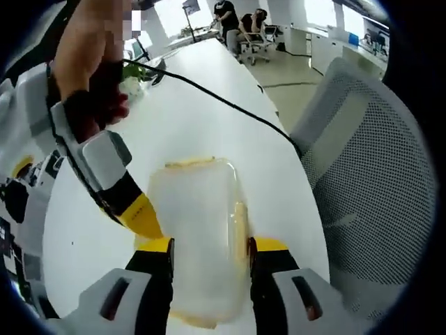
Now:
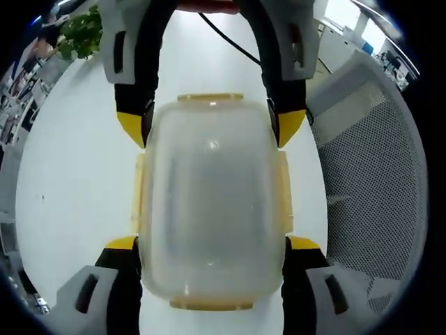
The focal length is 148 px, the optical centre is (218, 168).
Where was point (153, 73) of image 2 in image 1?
[130, 180]
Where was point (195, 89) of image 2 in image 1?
[190, 154]
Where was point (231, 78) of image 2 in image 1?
[220, 135]
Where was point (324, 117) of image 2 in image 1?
[316, 149]
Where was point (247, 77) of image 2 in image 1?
[235, 130]
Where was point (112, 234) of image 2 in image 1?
hidden
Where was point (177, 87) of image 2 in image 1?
[175, 153]
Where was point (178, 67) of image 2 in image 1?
[174, 131]
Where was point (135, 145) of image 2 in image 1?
hidden
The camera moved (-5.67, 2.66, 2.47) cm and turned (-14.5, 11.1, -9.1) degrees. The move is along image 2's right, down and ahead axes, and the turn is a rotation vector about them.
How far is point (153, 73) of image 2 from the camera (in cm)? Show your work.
Same point in image 1: (130, 180)
Lens distortion: too large to triangulate
Depth ≈ 6.9 cm
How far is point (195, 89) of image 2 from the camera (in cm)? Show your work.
Same point in image 1: (190, 154)
Lens distortion: too large to triangulate
Depth ≈ 22.5 cm
